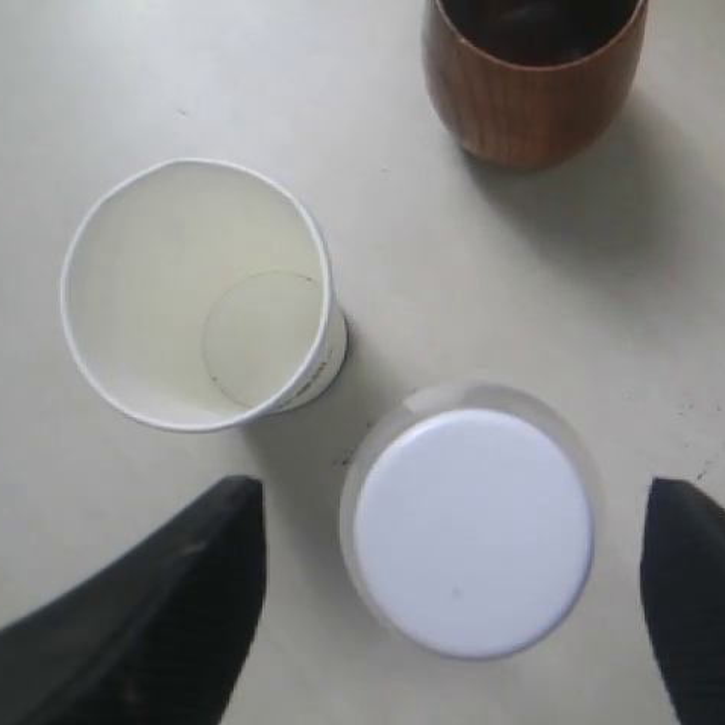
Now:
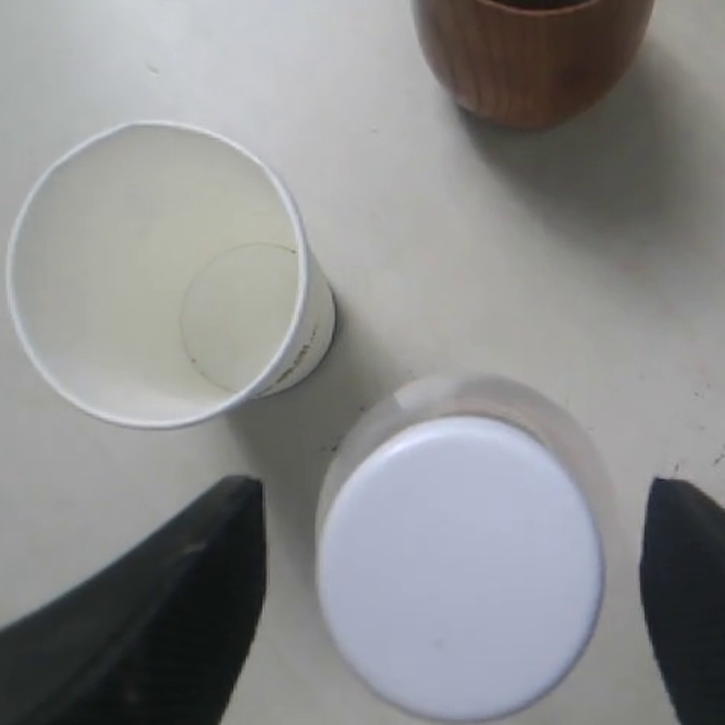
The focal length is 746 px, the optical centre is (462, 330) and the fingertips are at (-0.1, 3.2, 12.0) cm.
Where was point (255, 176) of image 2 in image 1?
[285, 210]
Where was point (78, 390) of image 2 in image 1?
[116, 393]
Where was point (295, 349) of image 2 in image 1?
[315, 364]
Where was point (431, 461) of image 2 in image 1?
[449, 441]
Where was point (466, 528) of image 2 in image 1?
[477, 498]
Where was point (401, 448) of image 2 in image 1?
[421, 431]
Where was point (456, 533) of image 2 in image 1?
[469, 502]
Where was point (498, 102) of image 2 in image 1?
[499, 146]
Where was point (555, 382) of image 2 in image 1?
[550, 402]
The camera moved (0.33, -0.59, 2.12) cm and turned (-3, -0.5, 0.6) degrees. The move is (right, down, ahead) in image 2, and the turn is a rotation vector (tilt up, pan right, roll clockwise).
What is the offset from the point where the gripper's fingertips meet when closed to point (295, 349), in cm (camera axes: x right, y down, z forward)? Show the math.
Same point in image 1: (315, 364)
Lens distortion: small
Corrected for the turn = (315, 364) rotated by (3, 0.5, -0.6) degrees = (322, 326)
Disparity in x = 322 - 295 = 27 px
Pixels from centre = 322 - 462 = -140 px
Depth = (focal length · move right - pixels from centre · move ahead) / disparity = (746 · 0.33 - (-140) · 2.12) / 27 = (246.18 - (-296.8)) / 27 = 542.98 / 27 = 20.1 cm
Right of the camera = (x - centre x) · depth / focal length = (295 - 462) · 20.1 / 746 = -4.5 cm
Down from the camera = (y - centre y) · depth / focal length = (349 - 330) · 20.1 / 746 = 0.5 cm
Offset = (right, down, depth) - fingertips = (-4.5, 0.5, 20.1) - (-0.1, 3.2, 12.0) = (-4.4, -2.7, 8.1) cm
Would the fingertips close on that exact spot? no
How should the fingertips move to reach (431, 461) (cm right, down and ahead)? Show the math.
Same point in image 1: (449, 441)
Lens distortion: small
Corrected for the turn = (449, 441) rotated by (3, 0.5, -0.6) degrees = (457, 401)
Disparity in y = 401 - 461 = -60 px
Pixels from centre = 401 - 330 = 71 px
Depth = (focal length · move down - pixels from centre · move ahead) / disparity = (746 · (-0.59) - 71 · 2.12) / (-60) = (-440.14 - 150.52) / (-60) = -590.66 / (-60) = 9.8 cm
Right of the camera = (x - centre x) · depth / focal length = (431 - 462) · 9.8 / 746 = -0.4 cm
Down from the camera = (y - centre y) · depth / focal length = (461 - 330) · 9.8 / 746 = 1.7 cm
Offset = (right, down, depth) - fingertips = (-0.4, 1.7, 9.8) - (-0.1, 3.2, 12.0) = (-0.3, -1.5, -2.2) cm
Would the fingertips close on that exact spot? no
